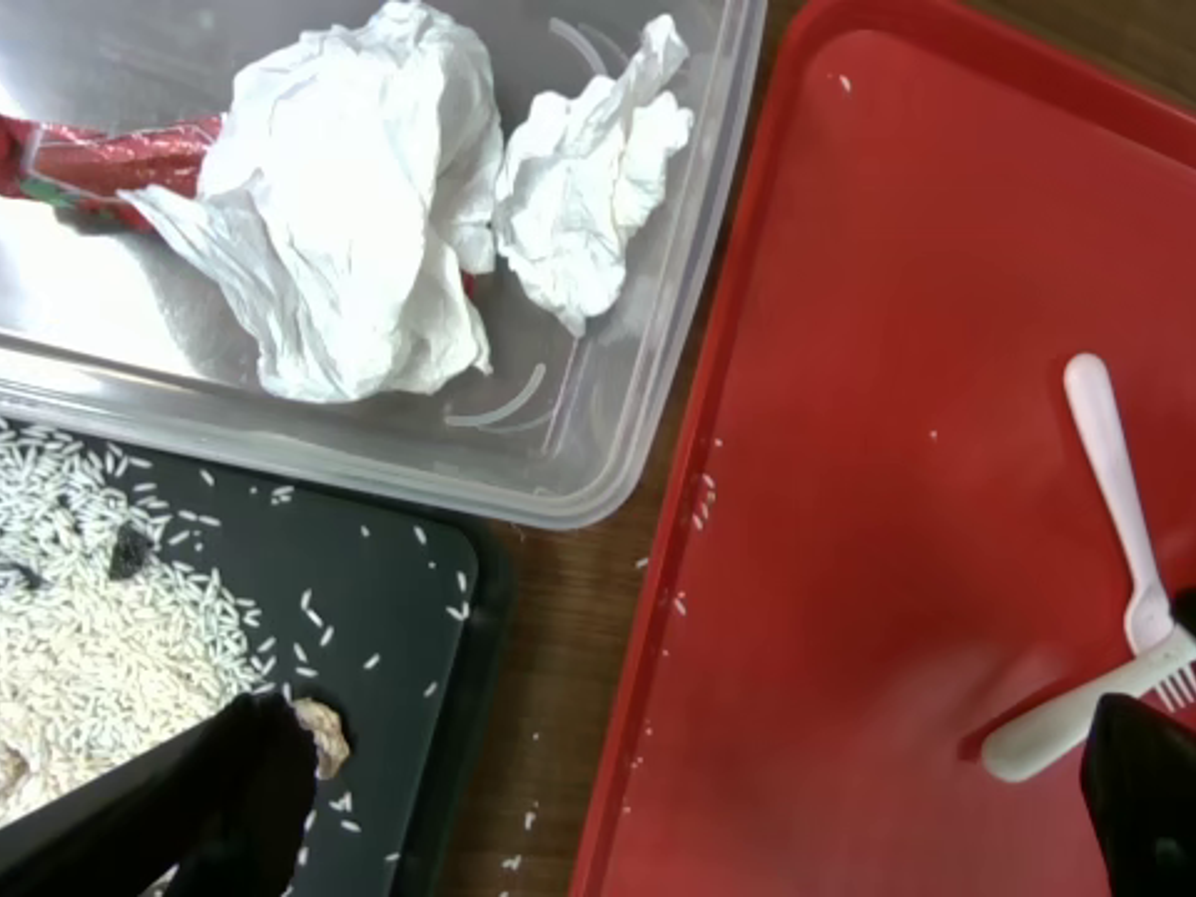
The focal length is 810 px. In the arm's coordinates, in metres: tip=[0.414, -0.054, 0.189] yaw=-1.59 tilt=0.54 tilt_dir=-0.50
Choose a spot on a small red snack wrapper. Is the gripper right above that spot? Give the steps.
Small red snack wrapper: at (63, 165)
Spot straight below the gripper: (545, 554)
Error right in the picture: about -0.137 m
Error up in the picture: about 0.115 m
Picture right, in the arm's axes = (cos(yaw), sin(yaw)) = (cos(-1.59), sin(-1.59)) = (-0.019, -1.000)
Picture up, in the arm's axes = (-sin(yaw), cos(yaw)) = (1.000, -0.019)
Move = error right * picture right + error up * picture up = -0.137 * (-0.019, -1.000) + 0.115 * (1.000, -0.019) = (0.118, 0.135) m
New position = tip + move = (0.414, -0.054) + (0.118, 0.135) = (0.532, 0.081) m
Distance to move = sqrt(0.118^2 + 0.135^2) = 0.179 m
Lined up (within 0.02 m)? 0.179 >= 0.02, so no
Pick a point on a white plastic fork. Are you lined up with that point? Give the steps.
White plastic fork: at (1087, 387)
Spot straight below the gripper: (545, 554)
Error right in the picture: about 0.223 m
Error up in the picture: about 0.066 m
Picture right, in the arm's axes = (cos(yaw), sin(yaw)) = (cos(-1.59), sin(-1.59)) = (-0.019, -1.000)
Picture up, in the arm's axes = (-sin(yaw), cos(yaw)) = (1.000, -0.019)
Move = error right * picture right + error up * picture up = 0.223 * (-0.019, -1.000) + 0.066 * (1.000, -0.019) = (0.062, -0.224) m
New position = tip + move = (0.414, -0.054) + (0.062, -0.224) = (0.476, -0.278) m
Distance to move = sqrt(0.062^2 + (-0.224)^2) = 0.232 m
Lined up (within 0.02 m)? 0.232 >= 0.02, so no
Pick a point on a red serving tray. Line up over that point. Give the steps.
Red serving tray: at (1005, 220)
Spot straight below the gripper: (545, 554)
Error right in the picture: about 0.185 m
Error up in the picture: about 0.135 m
Picture right, in the arm's axes = (cos(yaw), sin(yaw)) = (cos(-1.59), sin(-1.59)) = (-0.019, -1.000)
Picture up, in the arm's axes = (-sin(yaw), cos(yaw)) = (1.000, -0.019)
Move = error right * picture right + error up * picture up = 0.185 * (-0.019, -1.000) + 0.135 * (1.000, -0.019) = (0.131, -0.188) m
New position = tip + move = (0.414, -0.054) + (0.131, -0.188) = (0.545, -0.242) m
Distance to move = sqrt(0.131^2 + (-0.188)^2) = 0.229 m
Lined up to begin with (within 0.02 m)? 0.229 >= 0.02, so no
